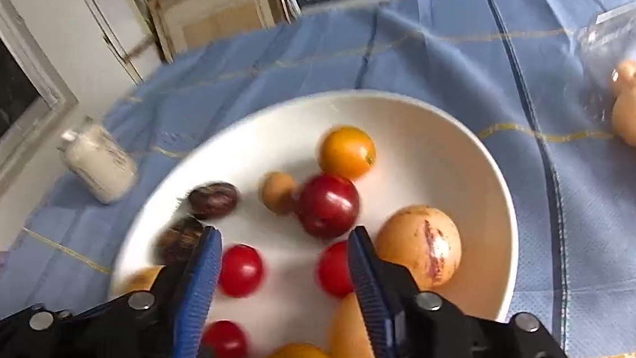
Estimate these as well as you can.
Prompt: From the camera's view, does the small red fruit at pixel (329, 200) sit to the right or to the left of the white plate at pixel (431, 162)?
Response: left

Prompt: Is the small red fruit at pixel (329, 200) too wide to go between the gripper's fingers at their full opening of 0.7 inches? Yes or no?
Response: Yes

Prompt: When the cherry tomato at pixel (242, 263) is moved to the white plate at pixel (431, 162), does it go right or left in the photo?
Response: right

Prompt: With the cherry tomato at pixel (242, 263) as the goal, is the required motion of the orange fruit at pixel (347, 154) to the left or to the right in the image?
Response: left

Prompt: Tell me whether the white plate at pixel (431, 162) needs to go down or up in the image to reach the cherry tomato at pixel (242, 263).
Response: down

Prompt: With respect to the picture, does the cherry tomato at pixel (242, 263) head down or up to reach the orange fruit at pixel (347, 154)?
Response: up

Prompt: To get the cherry tomato at pixel (242, 263) onto the small red fruit at pixel (329, 200), is the required image direction down or up?
Response: up

